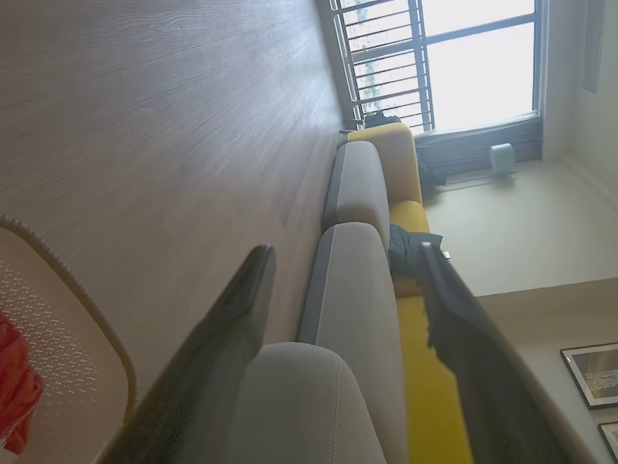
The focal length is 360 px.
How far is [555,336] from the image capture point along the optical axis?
7.546ft

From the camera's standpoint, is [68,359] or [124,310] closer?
[68,359]

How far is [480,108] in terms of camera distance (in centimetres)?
357.2

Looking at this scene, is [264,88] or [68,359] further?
[264,88]

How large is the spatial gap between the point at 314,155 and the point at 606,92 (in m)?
2.774

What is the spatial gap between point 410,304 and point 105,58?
6.089ft

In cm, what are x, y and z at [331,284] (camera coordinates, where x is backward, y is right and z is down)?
(-154.4, 9.7, 22.1)

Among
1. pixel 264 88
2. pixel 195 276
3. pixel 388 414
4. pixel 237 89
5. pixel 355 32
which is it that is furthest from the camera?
pixel 355 32

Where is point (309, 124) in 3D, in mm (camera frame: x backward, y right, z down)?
(-2215, 4, -655)

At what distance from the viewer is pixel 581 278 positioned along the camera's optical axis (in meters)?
2.294

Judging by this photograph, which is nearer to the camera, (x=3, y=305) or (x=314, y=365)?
(x=3, y=305)

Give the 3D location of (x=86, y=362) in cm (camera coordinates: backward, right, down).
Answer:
(-46.6, -26.1, 15.3)

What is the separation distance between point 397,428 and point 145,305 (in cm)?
93.1

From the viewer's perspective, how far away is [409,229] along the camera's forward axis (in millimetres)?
2642

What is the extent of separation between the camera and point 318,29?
10.110 ft

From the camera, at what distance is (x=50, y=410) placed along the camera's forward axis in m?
0.477

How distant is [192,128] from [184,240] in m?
0.307

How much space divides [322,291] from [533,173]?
308.9cm

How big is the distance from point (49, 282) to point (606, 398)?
2.626 m

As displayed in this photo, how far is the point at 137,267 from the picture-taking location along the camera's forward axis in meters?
0.728

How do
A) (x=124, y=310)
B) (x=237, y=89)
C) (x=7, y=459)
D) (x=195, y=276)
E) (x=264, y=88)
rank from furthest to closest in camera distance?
(x=264, y=88)
(x=237, y=89)
(x=195, y=276)
(x=124, y=310)
(x=7, y=459)

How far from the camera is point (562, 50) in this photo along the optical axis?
299.6 cm

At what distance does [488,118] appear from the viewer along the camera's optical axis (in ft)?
11.828
